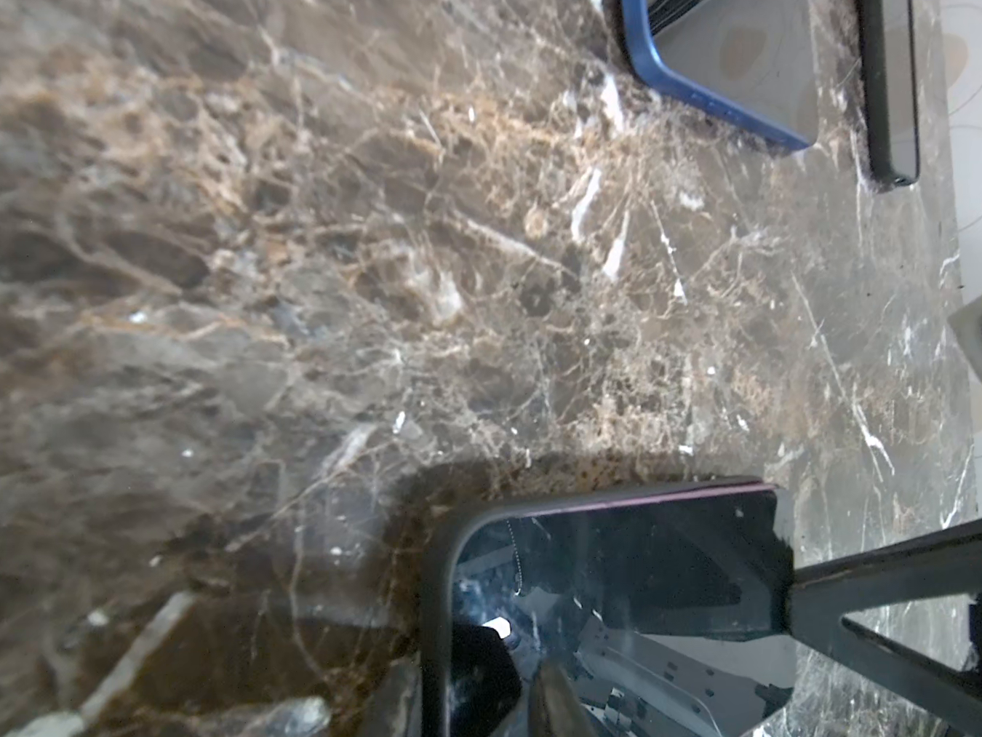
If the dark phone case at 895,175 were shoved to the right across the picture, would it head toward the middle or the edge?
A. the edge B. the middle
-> A.
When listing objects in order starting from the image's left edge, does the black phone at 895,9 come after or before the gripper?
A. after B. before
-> A.
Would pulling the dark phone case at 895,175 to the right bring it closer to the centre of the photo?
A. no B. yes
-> A.
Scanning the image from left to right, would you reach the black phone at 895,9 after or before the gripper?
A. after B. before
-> A.
